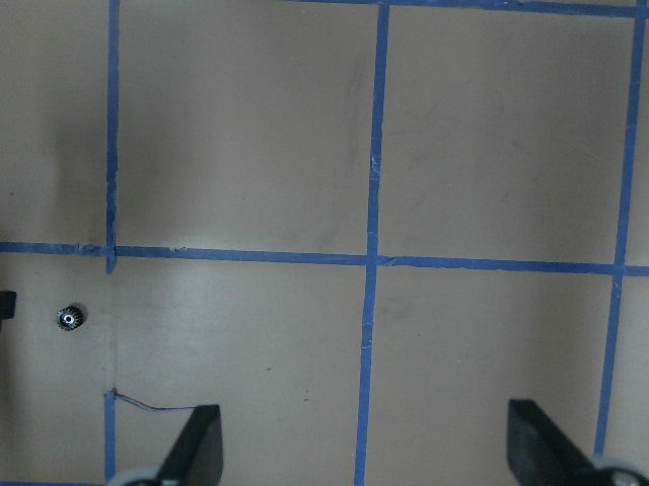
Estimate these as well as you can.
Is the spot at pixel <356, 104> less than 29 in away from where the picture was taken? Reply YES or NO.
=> YES
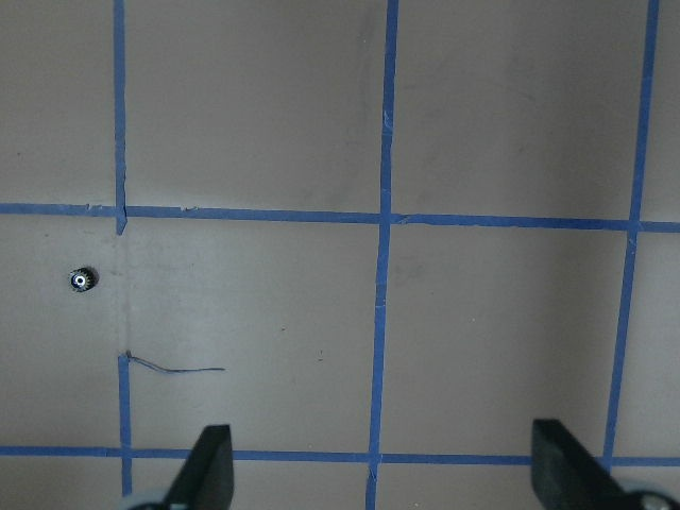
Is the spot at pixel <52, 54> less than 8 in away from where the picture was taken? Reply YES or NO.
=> NO
